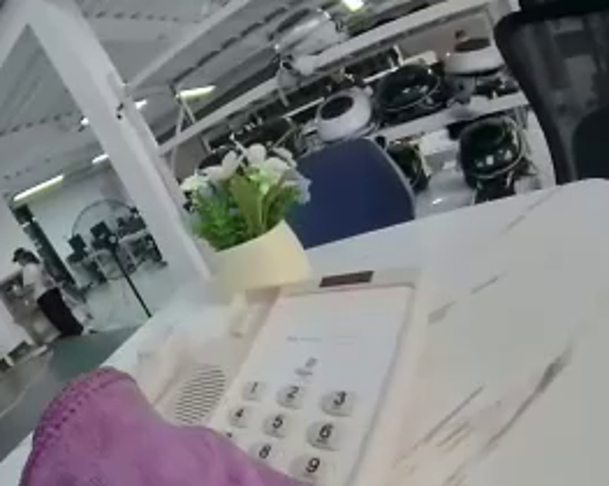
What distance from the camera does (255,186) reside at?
16.85 inches

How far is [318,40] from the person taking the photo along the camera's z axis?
1638 millimetres

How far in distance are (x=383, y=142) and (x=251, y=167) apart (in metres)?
1.384

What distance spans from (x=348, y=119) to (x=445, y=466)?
1.770 meters

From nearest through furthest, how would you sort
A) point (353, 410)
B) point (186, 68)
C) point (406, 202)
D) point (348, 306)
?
point (353, 410)
point (348, 306)
point (406, 202)
point (186, 68)

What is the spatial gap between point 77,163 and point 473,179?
5.887 metres

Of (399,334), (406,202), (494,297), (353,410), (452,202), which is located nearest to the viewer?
(353,410)

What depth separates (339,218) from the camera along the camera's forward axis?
117.0 cm

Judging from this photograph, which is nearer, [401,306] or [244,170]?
[401,306]

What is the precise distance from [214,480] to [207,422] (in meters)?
0.123

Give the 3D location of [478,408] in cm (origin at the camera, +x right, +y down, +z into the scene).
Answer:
(10.9, 9.0, 20.0)

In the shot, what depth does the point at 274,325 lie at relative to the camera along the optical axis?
0.819ft

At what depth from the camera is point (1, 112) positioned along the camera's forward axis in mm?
2665

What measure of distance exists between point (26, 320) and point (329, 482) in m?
5.498

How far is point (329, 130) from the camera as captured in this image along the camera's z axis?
1826mm

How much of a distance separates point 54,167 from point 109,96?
4.224m

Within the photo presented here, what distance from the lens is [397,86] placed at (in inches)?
69.30

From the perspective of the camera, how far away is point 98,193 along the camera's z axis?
18.341 feet

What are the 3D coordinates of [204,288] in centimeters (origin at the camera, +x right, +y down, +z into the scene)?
(-17.6, 7.8, 61.7)

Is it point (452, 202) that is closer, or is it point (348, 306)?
point (348, 306)

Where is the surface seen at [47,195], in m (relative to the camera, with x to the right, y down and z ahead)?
(-4.001, -1.009, 4.757)

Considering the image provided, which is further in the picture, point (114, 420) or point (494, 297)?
point (494, 297)

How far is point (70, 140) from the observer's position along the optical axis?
4.805 meters
